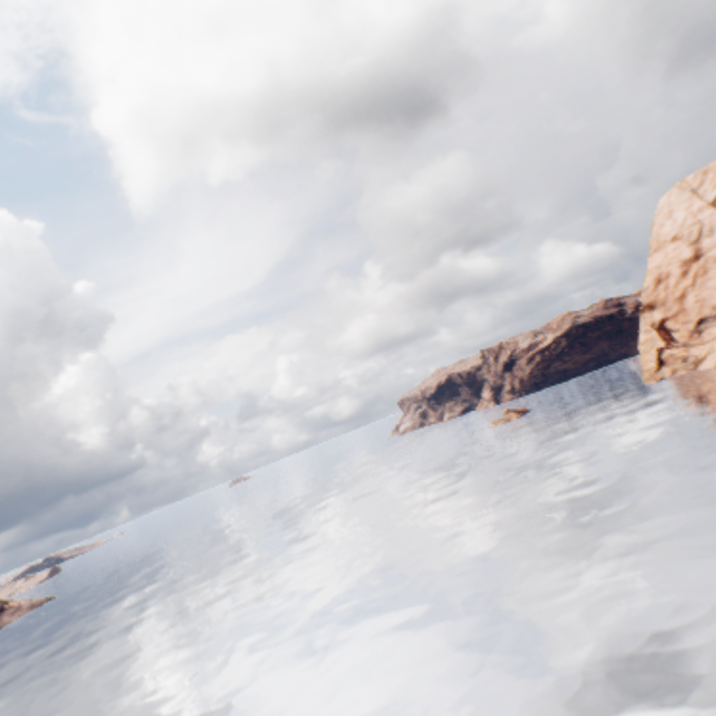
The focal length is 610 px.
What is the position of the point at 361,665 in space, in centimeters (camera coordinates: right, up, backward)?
(-15, -1666, -3385)

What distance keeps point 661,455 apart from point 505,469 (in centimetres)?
2217

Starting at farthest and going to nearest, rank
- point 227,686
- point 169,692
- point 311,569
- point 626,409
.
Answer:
point 626,409 → point 311,569 → point 169,692 → point 227,686

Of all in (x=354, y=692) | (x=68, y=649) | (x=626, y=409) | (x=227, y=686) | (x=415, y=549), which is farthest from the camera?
(x=626, y=409)

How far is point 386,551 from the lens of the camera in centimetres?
5693

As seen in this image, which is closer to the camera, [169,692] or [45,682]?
[169,692]

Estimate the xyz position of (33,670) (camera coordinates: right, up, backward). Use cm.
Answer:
(-3539, -3405, -6205)

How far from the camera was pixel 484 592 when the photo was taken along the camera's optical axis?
125ft

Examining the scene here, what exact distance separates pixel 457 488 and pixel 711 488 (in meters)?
34.7

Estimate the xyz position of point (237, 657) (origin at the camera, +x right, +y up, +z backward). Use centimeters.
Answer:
(-882, -2107, -4245)

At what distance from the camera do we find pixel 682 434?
59.6 metres

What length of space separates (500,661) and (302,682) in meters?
11.6

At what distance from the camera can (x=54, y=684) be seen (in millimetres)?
53238

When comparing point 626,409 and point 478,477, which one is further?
point 626,409

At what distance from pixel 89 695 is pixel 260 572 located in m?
24.9

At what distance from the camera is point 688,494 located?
42845 millimetres

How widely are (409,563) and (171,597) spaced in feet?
126

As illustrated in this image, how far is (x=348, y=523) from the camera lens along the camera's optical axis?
3125 inches

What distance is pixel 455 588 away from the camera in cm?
4062

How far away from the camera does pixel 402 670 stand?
31.4 metres

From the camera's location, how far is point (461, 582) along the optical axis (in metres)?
41.3

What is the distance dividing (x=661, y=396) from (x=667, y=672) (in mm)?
66511

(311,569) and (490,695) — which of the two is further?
(311,569)
